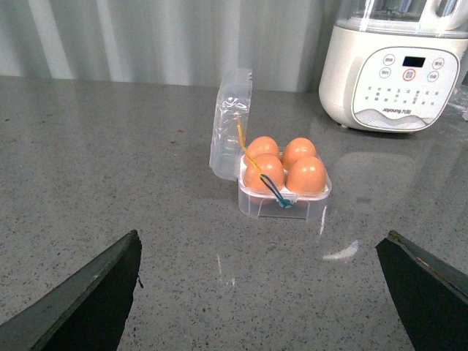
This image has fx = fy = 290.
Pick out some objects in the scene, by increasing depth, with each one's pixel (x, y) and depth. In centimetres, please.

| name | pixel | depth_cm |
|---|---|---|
| brown egg | [307, 175] | 30.1 |
| brown egg | [270, 165] | 30.3 |
| clear plastic egg carton | [254, 204] | 30.9 |
| brown egg | [299, 148] | 33.8 |
| brown egg | [261, 145] | 34.0 |
| white blender | [390, 66] | 45.1 |

